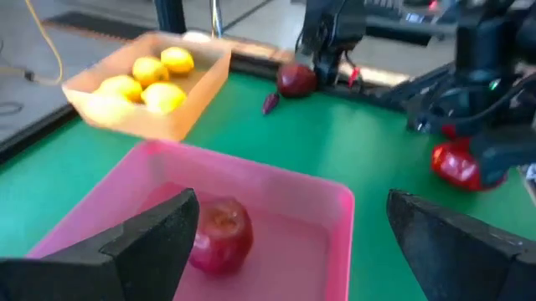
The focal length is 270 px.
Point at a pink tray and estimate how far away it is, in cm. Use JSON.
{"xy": [295, 270], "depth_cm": 28.9}
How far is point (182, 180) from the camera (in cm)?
35.9
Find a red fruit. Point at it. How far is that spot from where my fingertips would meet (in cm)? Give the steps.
Where the fingertips would meet: pixel (295, 200), depth ≈ 11.0 cm
Red fruit: pixel (224, 235), depth ≈ 23.4 cm
Ahead = object depth − fingertip depth = 23.4 − 11.0 = 12.4 cm
Right of the fingertips ≈ -5.0 cm
Down from the fingertips ≈ 5.2 cm
Total distance = √(ahead² + right² + down²) = √(12.4² + (-5.0)² + 5.2²) = 14.3 cm
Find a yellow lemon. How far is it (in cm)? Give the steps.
Location: (176, 57)
Edges: (162, 60), (193, 60)
Apparent span = 193 − 162 = 31 px
True span ≈ 6.0 cm
Depth = focal length × true span / apparent span = 270 × 6.0 / 31 = 52.3 cm
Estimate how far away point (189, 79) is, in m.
0.56
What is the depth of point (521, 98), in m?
0.30
